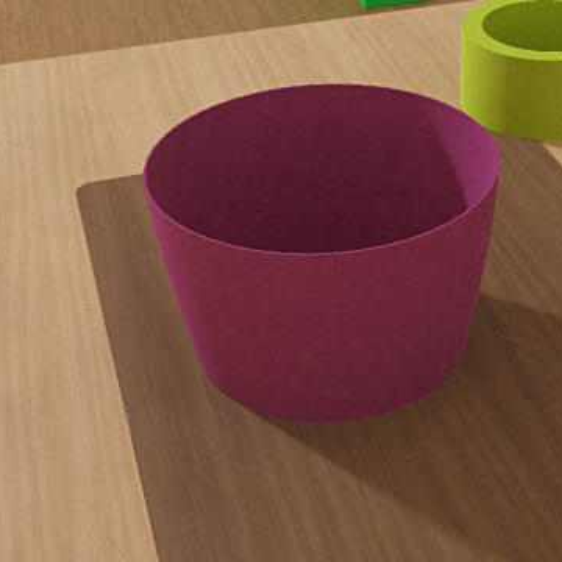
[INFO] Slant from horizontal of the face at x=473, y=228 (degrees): 86
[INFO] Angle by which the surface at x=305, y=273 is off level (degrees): 87
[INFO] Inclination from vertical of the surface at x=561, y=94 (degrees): 0
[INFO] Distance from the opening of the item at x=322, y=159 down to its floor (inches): 3.3
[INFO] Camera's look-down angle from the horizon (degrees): 34
